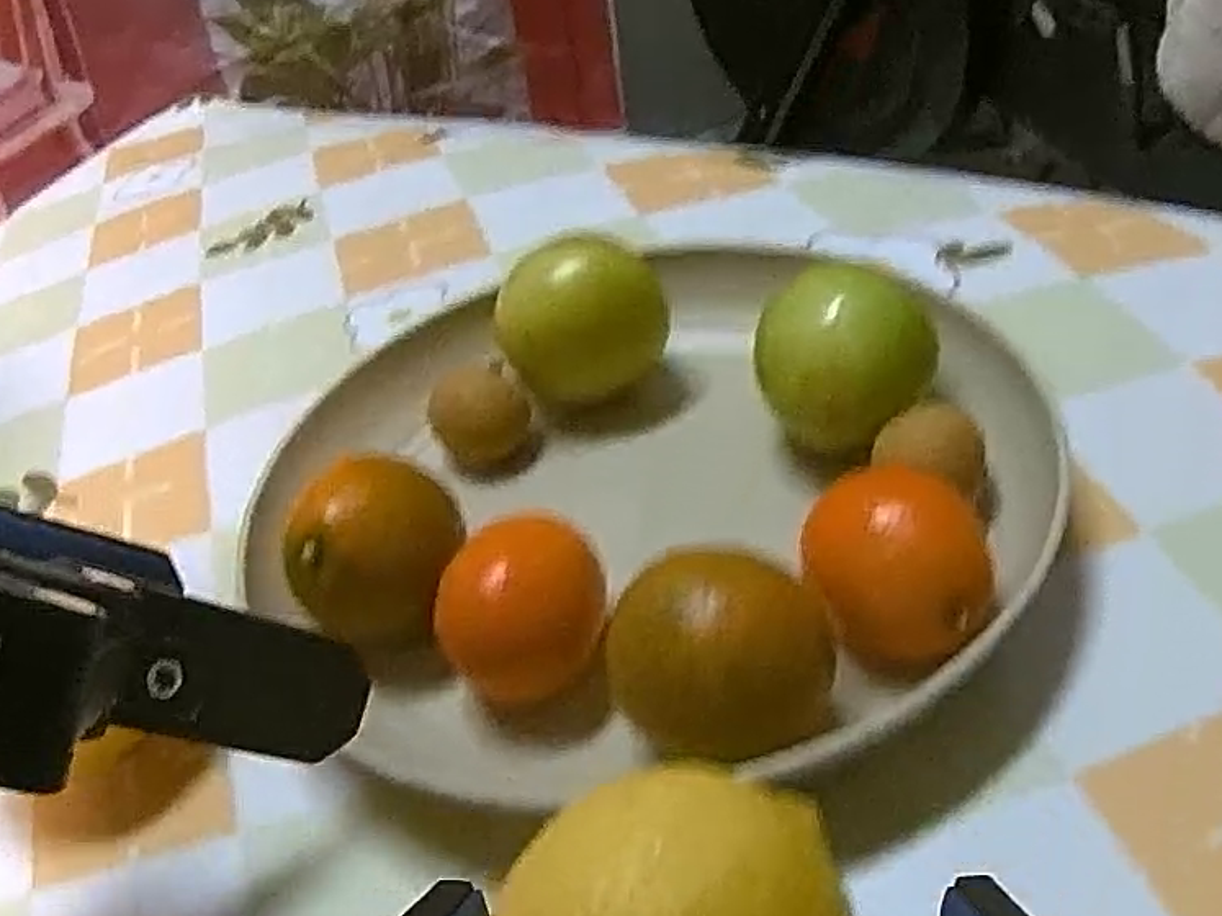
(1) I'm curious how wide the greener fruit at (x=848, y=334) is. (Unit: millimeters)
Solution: From the image, the width of the greener fruit at (x=848, y=334) is estimated at 45 mm.
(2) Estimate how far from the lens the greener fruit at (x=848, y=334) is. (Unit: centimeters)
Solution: The greener fruit at (x=848, y=334) has a depth from the camera of 28.4 cm.
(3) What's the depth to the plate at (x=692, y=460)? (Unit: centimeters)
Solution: The camera sees the plate at (x=692, y=460) at a depth of 31.7 cm.
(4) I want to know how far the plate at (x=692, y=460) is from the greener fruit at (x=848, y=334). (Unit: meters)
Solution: Straight-line distance, the plate at (x=692, y=460) to the greener fruit at (x=848, y=334): 0.056 m.
